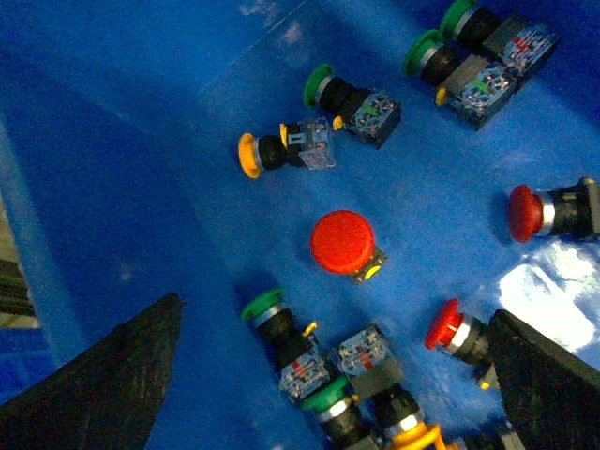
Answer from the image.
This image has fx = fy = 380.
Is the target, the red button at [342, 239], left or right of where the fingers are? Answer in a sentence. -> For alignment with the red button at [342, 239], the direction of travel is right.
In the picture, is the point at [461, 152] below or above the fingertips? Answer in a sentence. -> In the picture, the point at [461, 152] is above the fingertips.
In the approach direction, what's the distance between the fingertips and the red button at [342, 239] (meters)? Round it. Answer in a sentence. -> Looking down the gripper's axis, the fingertips are behind the red button at [342, 239] by 0.10 m.
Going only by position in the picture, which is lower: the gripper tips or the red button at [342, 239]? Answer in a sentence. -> In the picture, the gripper tips appear lower than the red button at [342, 239].
